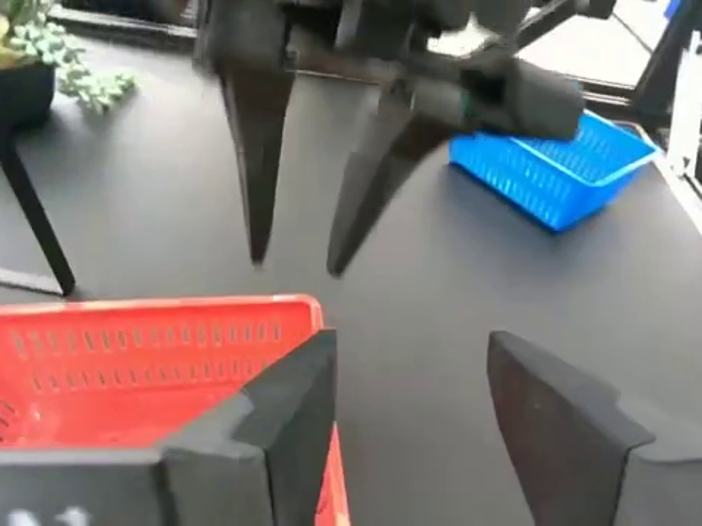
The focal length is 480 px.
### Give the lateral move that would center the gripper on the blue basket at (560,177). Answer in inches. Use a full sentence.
Measured sideways from the fingers, the position of the blue basket at (560,177) is 5.1 inches to the right.

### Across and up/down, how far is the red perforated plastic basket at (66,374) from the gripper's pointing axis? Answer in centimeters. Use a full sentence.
The in-plane displacement from the gripper axis to the red perforated plastic basket at (66,374) amounts to 15.7 centimeters to the left and 7.0 centimeters down.

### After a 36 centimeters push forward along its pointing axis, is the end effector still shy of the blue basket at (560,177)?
no

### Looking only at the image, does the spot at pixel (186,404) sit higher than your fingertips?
No.

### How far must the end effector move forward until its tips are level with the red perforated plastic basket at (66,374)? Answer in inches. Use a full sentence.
The axial distance from the jaws to the red perforated plastic basket at (66,374) is 3.8 inches.

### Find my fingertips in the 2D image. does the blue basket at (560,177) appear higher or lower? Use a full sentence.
In the 2D image, the blue basket at (560,177) appears higher than the fingertips.

